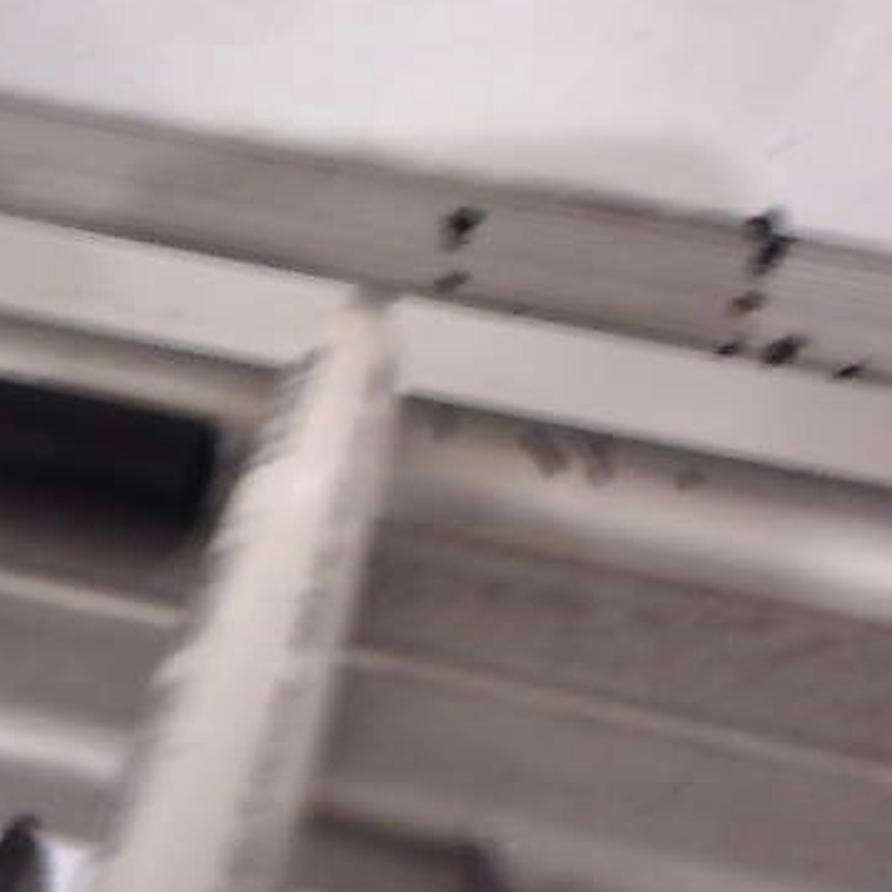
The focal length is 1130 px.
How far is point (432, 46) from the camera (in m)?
0.13
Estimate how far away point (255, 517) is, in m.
0.11
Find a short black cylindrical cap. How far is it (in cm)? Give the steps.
Position in the image: (80, 447)
Edge pixels: (67, 511), (95, 389)
Apparent size = sqrt((95 - 67)**2 + (511 - 389)**2) = 125 px
Physical size ~ 1.6 cm
Depth = focal length * physical size / apparent size = 1130 * 1.6 / 125 = 14.5 cm
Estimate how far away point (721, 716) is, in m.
0.13
